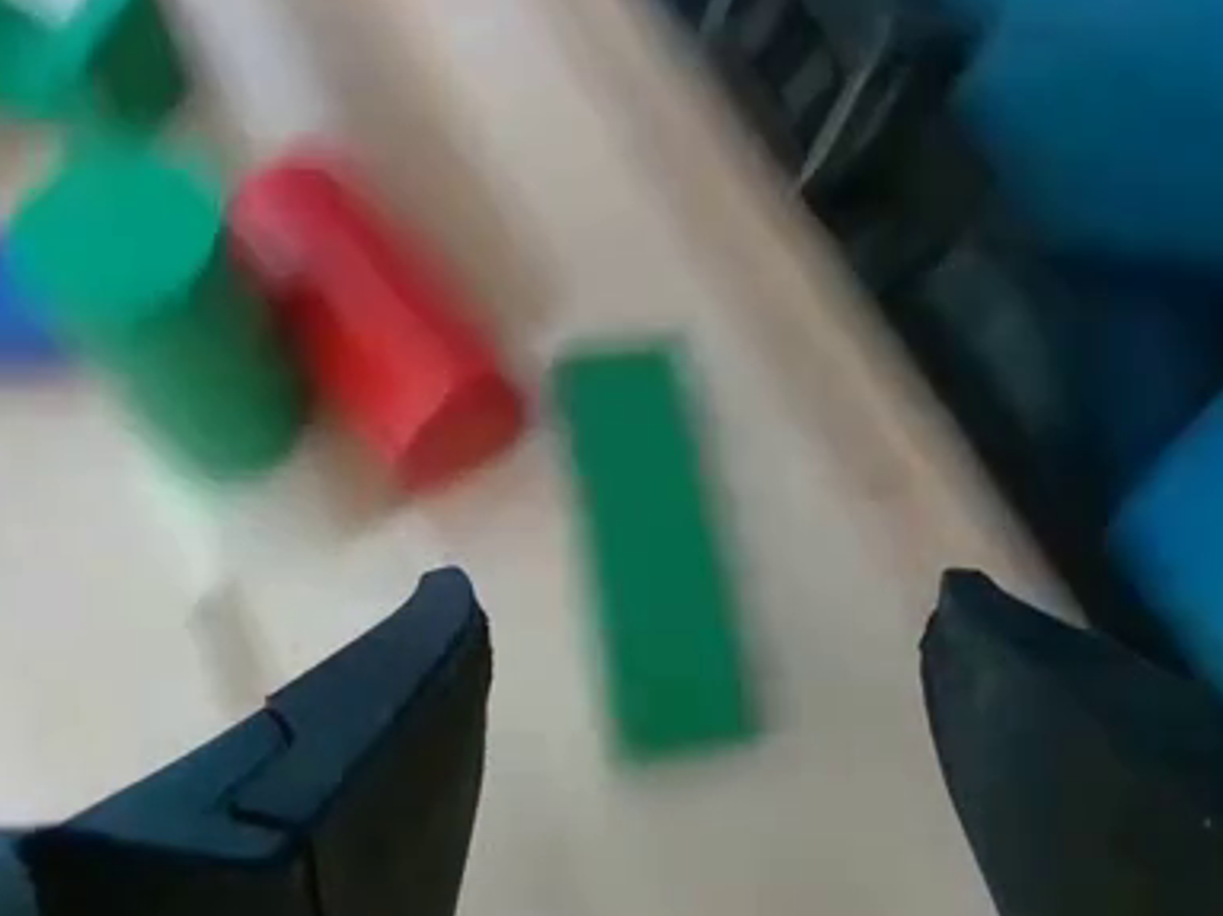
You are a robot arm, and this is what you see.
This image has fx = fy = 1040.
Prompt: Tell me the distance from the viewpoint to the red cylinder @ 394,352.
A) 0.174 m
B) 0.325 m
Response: A) 0.174 m

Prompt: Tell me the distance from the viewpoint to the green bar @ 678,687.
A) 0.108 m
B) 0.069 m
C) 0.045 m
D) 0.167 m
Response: D) 0.167 m

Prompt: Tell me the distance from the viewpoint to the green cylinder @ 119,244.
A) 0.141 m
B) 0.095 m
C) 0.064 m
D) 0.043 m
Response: A) 0.141 m

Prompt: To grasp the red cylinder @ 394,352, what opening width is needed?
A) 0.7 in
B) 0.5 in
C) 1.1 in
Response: C) 1.1 in

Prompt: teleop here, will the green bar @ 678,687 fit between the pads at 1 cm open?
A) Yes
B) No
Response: B) No

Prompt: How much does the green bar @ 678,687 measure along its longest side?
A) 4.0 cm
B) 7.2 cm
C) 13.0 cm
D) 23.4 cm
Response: B) 7.2 cm

